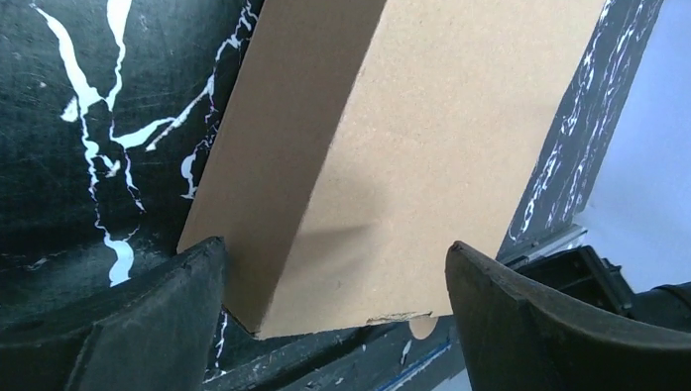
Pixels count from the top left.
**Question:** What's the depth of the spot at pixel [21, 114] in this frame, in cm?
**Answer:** 12.2 centimetres

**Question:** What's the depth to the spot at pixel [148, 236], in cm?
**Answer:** 16.5 centimetres

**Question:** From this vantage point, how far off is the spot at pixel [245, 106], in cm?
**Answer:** 16.0 centimetres

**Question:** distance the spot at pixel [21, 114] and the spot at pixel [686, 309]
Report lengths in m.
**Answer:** 0.374 metres

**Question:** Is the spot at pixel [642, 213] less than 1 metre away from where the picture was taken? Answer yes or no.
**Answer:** Yes

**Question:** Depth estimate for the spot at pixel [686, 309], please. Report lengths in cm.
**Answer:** 28.4 centimetres

